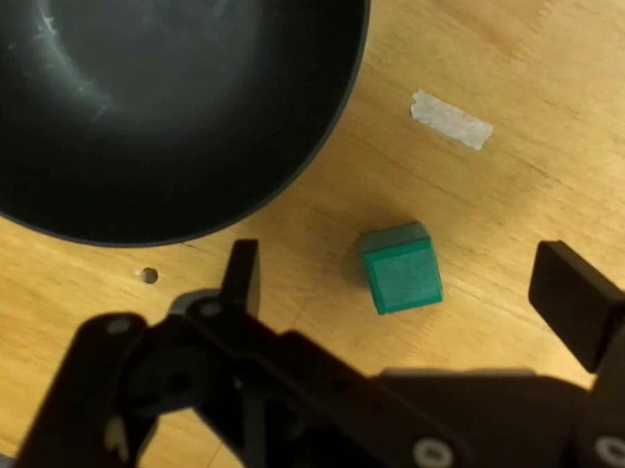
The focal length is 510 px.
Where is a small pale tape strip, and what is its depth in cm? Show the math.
Pixel: (452, 120)
Opposite edges: (413, 102), (487, 139)
Size in the image = sqrt((487 - 413)**2 + (139 - 102)**2) = 83 px
True size ~ 4.0 cm
Depth = focal length * true size / size in the image = 510 * 4.0 / 83 = 24.6 cm
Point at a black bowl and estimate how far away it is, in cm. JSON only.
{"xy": [250, 171], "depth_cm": 21.2}
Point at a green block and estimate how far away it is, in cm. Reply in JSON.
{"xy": [405, 274], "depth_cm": 23.1}
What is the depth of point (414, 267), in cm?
23.0
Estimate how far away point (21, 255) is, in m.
0.265
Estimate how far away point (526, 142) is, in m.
0.242
